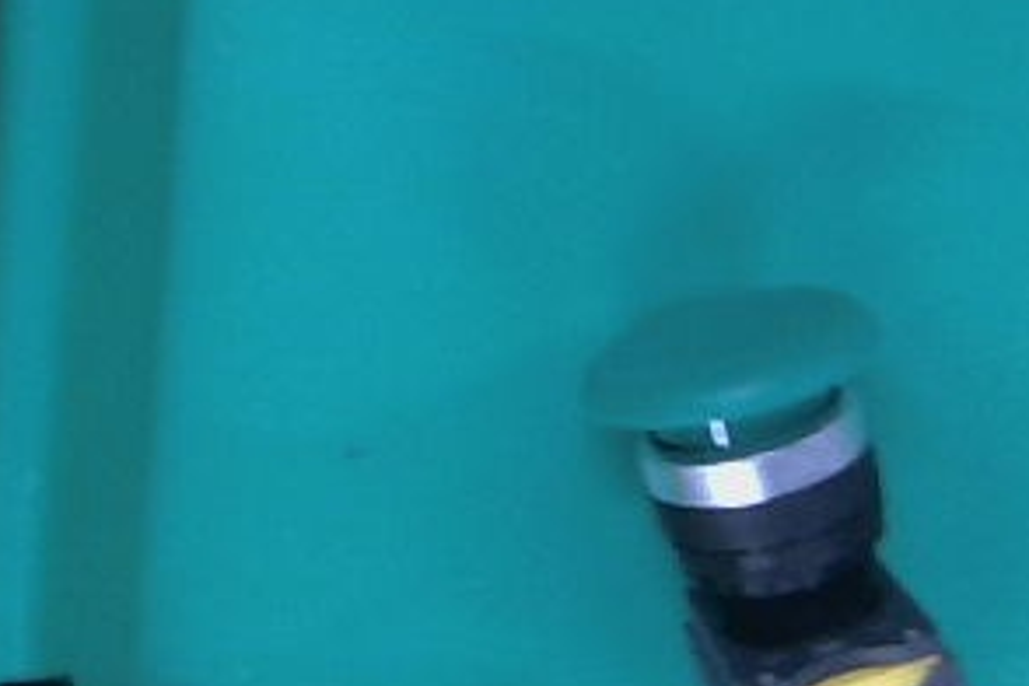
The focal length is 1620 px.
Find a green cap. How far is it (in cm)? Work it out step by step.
Position in the image: (736, 358)
Opposite edges: (589, 376), (877, 341)
Size in pixels = √((877 − 589)² + (376 − 341)²) = 290 px
Actual size ≈ 3.9 cm
Distance = focal length × actual size ÷ size in pixels = 1620 × 3.9 ÷ 290 = 21.8 cm
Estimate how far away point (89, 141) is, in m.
0.203
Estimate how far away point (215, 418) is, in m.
0.225
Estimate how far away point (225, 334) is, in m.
0.224
